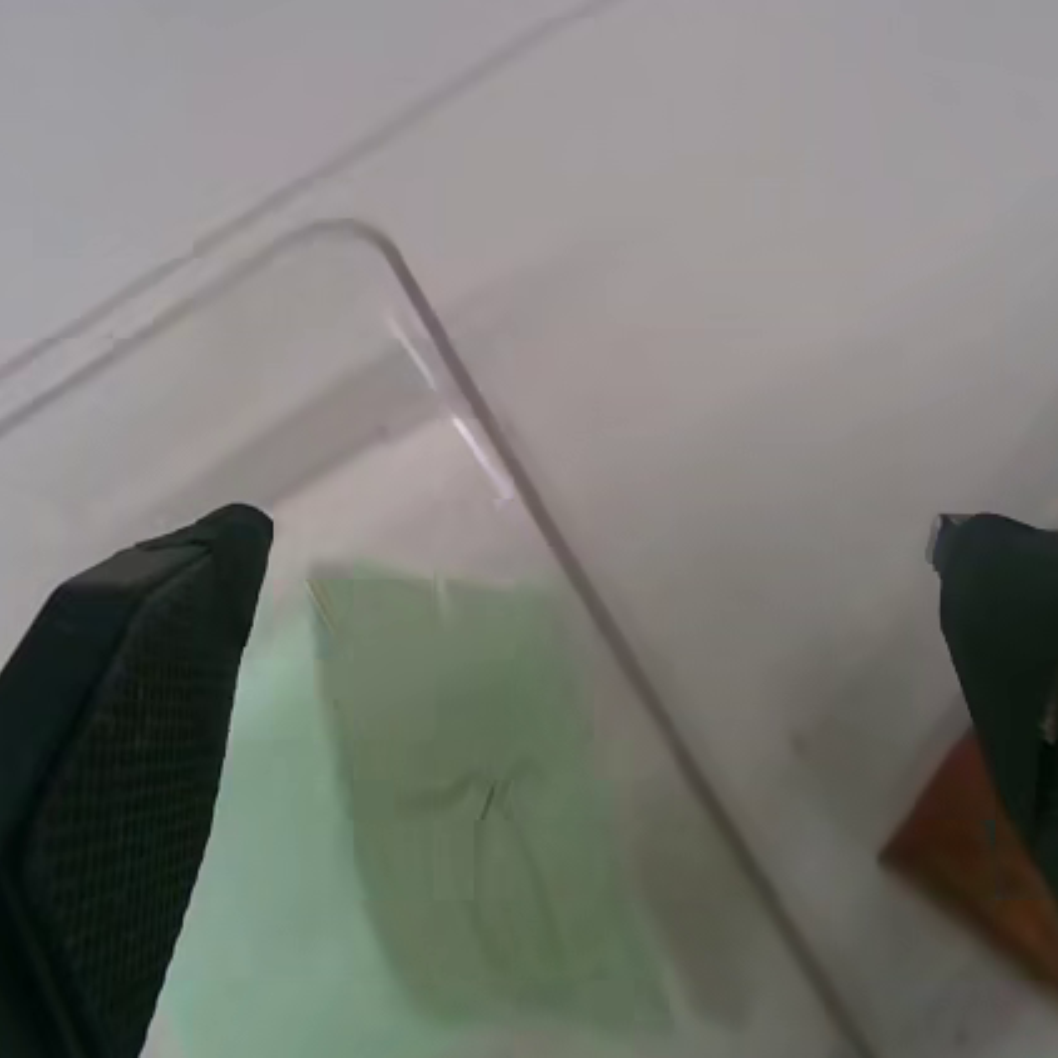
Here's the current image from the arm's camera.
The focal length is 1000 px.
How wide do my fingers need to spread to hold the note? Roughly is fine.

Approximately 0.04 meters

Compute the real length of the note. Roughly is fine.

Approximately 0.08 meters

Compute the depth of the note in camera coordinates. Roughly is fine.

Approximately 0.16 meters

